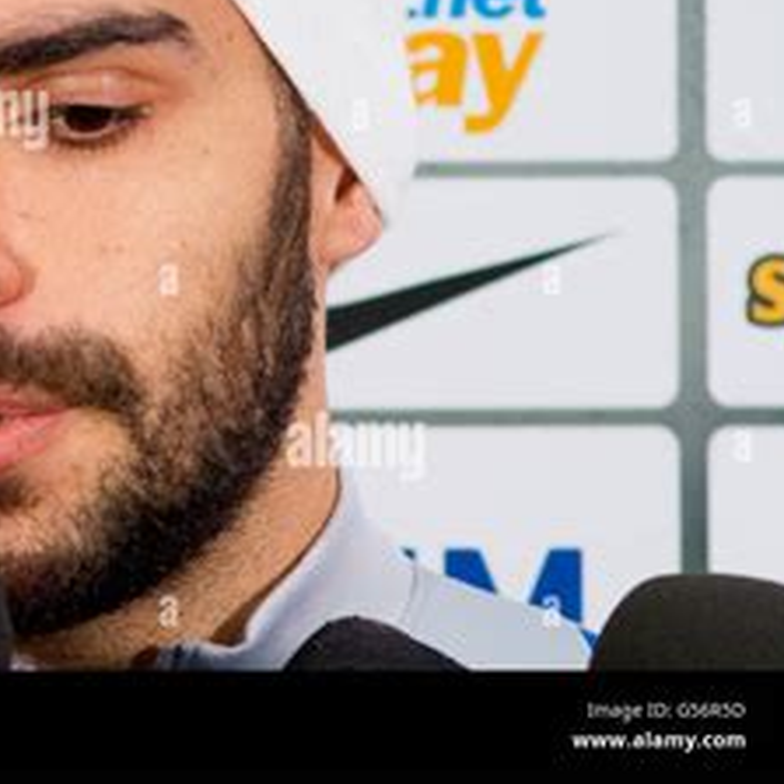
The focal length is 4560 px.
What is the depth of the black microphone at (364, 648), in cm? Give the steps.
Edge pixels: (285, 667), (465, 667)
Physical size across the line of sight: about 4.1 cm
Size in pixels = 465 - 285 = 180 px
Depth = focal length * physical size / size in pixels = 4560 * 4.1 / 180 = 103.9 cm
